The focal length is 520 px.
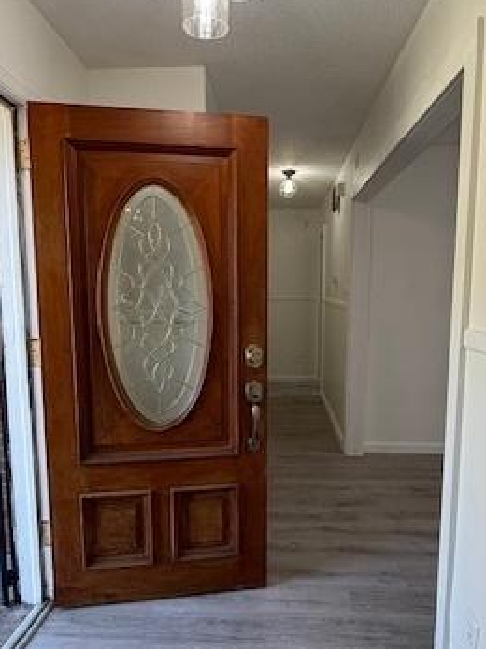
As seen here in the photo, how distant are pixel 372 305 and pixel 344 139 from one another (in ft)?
4.30

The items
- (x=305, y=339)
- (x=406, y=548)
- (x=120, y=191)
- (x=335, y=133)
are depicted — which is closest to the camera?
(x=120, y=191)

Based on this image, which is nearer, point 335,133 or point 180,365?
point 180,365

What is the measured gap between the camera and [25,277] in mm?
2144

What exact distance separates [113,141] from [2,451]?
4.44 ft

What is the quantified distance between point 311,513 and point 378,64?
2.53 meters

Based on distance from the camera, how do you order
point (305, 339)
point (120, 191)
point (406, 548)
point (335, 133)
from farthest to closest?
1. point (305, 339)
2. point (335, 133)
3. point (406, 548)
4. point (120, 191)

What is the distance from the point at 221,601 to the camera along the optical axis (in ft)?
7.52

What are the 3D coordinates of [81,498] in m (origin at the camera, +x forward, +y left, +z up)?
(2.19, 0.68, -0.74)

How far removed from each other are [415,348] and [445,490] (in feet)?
8.60

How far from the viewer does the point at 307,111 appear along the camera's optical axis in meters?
3.47

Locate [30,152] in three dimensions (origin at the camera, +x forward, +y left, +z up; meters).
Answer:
(2.07, 0.82, 0.66)

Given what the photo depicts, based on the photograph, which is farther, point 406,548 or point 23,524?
point 406,548

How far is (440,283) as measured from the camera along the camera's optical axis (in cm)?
422

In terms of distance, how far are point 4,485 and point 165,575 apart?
800 millimetres

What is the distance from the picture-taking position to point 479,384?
5.03ft

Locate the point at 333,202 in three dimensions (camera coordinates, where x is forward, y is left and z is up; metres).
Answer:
(5.63, -0.97, 1.28)

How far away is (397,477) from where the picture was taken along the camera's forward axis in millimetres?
3753

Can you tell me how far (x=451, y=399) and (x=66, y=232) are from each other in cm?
156

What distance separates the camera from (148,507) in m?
2.26

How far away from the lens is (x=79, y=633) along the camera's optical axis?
6.80 feet

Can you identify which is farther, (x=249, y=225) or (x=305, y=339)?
(x=305, y=339)

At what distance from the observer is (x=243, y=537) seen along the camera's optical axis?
2.35m
